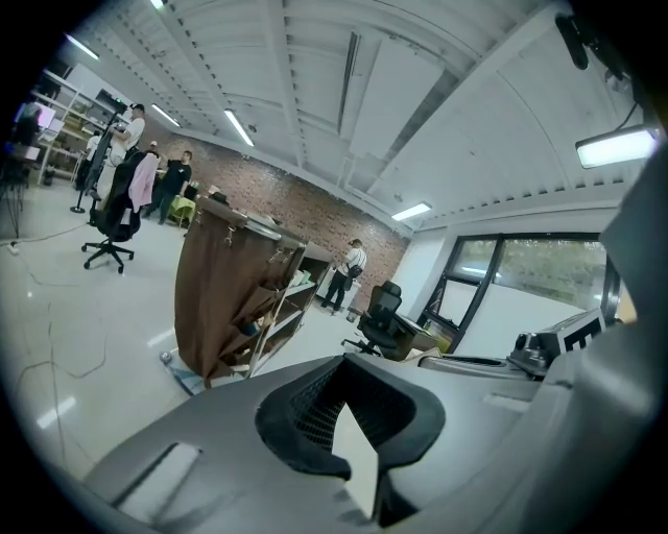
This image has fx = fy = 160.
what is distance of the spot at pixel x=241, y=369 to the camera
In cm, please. 54.9 cm
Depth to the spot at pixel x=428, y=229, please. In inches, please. 135.3 in
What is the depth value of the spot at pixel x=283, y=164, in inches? 138.0 in
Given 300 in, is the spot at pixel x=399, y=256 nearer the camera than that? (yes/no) yes
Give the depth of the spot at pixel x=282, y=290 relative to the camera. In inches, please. 25.4 in
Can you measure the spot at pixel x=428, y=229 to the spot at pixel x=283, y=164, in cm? 399.0 cm
